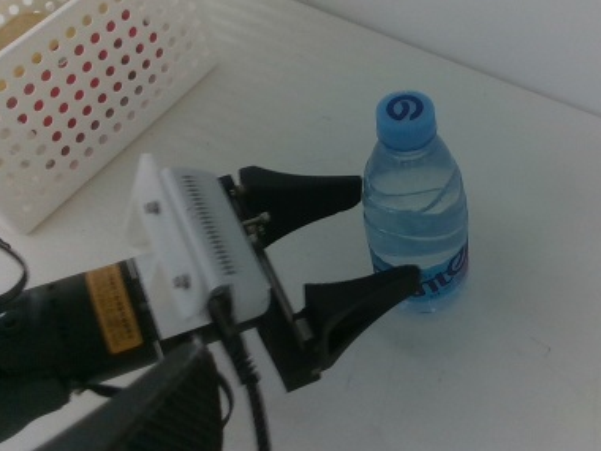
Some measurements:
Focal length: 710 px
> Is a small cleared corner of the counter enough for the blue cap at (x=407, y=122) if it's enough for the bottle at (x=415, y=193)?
yes
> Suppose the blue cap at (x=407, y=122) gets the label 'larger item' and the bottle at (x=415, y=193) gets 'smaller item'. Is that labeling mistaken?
yes
